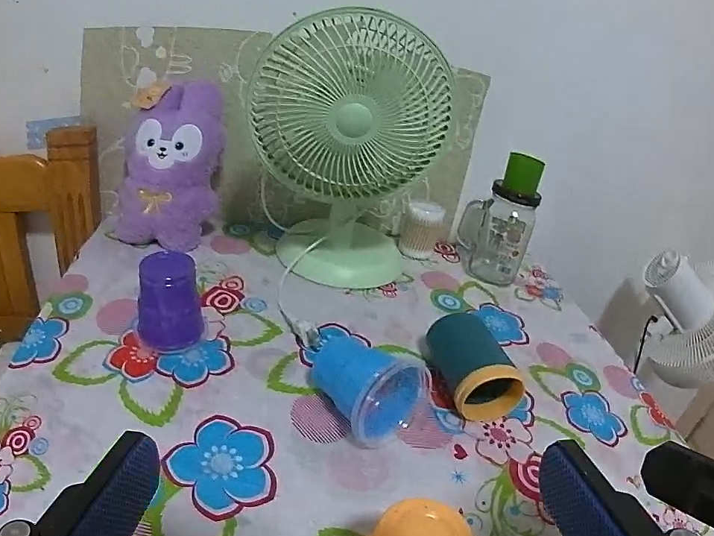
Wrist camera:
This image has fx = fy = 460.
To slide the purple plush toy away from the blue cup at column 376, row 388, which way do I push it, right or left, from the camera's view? left
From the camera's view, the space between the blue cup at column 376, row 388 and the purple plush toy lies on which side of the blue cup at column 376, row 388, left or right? left
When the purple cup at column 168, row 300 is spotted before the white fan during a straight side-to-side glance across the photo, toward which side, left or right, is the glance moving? right
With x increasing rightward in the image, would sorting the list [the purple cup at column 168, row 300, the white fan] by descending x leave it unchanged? no
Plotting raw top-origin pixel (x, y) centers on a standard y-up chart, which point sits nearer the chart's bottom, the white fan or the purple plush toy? the purple plush toy
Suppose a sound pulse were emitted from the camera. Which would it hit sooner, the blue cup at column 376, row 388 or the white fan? the blue cup
